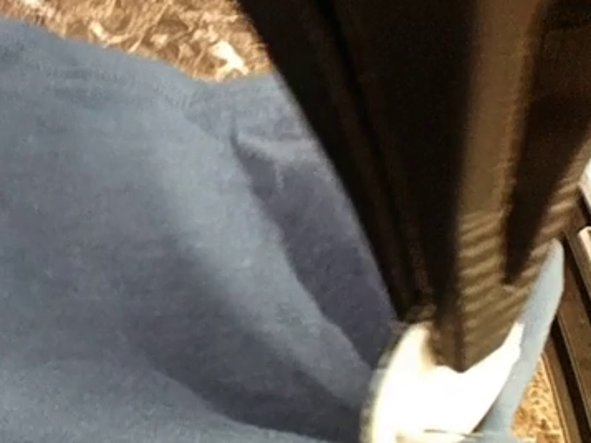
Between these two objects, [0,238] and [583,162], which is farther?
[0,238]

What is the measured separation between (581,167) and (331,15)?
47 millimetres

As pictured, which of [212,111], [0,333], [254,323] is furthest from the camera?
[212,111]

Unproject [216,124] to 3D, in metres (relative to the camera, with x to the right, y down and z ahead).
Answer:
(-0.028, -0.034, 0.196)

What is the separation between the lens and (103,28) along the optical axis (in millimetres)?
214

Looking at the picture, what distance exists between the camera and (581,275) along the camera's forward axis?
0.245 metres

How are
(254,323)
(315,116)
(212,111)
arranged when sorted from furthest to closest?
(212,111)
(254,323)
(315,116)

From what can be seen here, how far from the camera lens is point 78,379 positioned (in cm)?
12.4

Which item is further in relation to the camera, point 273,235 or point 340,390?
point 273,235

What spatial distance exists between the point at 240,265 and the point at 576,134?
102 millimetres

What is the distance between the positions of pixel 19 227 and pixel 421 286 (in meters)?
0.120

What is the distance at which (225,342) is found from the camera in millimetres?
143

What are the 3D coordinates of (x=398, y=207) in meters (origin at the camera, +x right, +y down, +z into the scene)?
(0.013, -0.002, 0.073)

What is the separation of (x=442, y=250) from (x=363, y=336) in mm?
89

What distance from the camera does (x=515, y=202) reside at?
86 mm

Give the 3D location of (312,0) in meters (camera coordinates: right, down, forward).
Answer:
(0.002, -0.025, 0.063)

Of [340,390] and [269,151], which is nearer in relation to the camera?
[340,390]

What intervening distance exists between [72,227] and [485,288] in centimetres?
11.9

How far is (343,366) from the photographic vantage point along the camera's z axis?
5.82 inches

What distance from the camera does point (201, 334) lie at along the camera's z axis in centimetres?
14.3

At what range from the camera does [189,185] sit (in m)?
0.173

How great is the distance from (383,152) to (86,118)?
135 mm

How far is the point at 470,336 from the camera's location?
84mm
